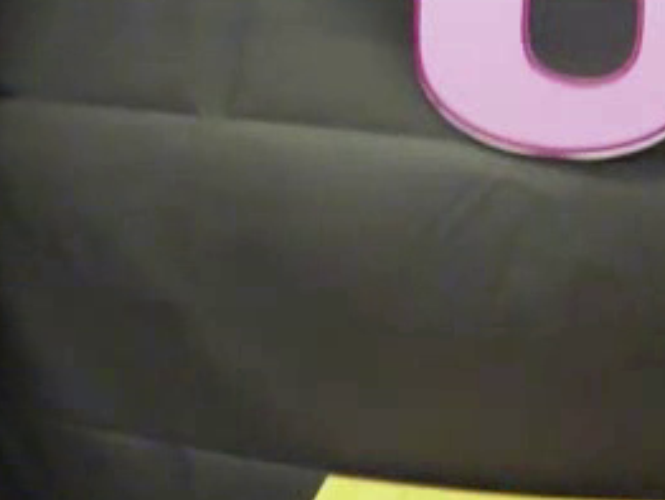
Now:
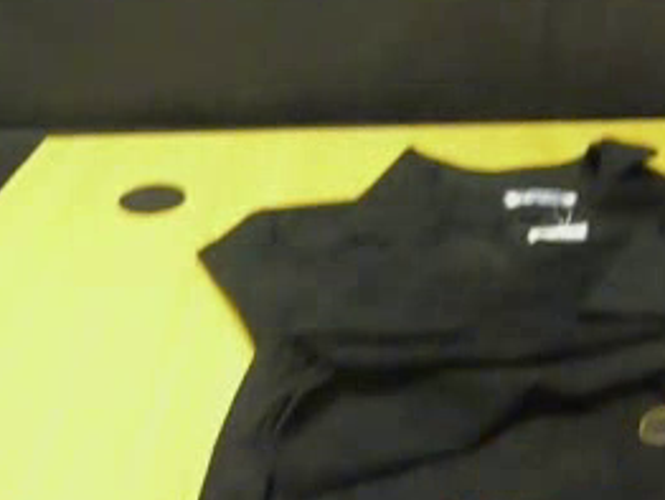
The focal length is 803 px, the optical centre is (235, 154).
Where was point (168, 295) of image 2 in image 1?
out of view
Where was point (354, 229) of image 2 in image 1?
out of view
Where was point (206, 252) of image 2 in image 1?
out of view
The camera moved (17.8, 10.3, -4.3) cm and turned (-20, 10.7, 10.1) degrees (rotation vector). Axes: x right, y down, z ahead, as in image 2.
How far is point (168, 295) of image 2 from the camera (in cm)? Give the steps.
In image 1: out of view, so can't triangulate
Depth ≈ 48.1 cm
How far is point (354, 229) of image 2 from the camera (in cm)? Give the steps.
In image 1: out of view, so can't triangulate
Depth ≈ 52.5 cm
